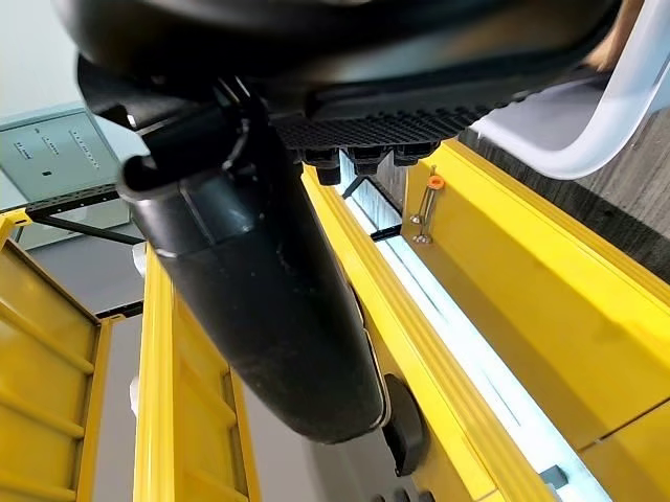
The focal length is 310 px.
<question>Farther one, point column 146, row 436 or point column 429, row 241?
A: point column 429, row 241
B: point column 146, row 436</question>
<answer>A</answer>
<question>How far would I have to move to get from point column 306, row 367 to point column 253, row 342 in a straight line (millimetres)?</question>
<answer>13 millimetres</answer>
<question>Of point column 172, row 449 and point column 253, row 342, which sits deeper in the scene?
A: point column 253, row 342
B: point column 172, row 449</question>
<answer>B</answer>
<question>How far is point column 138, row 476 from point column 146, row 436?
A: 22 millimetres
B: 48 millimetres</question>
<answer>B</answer>
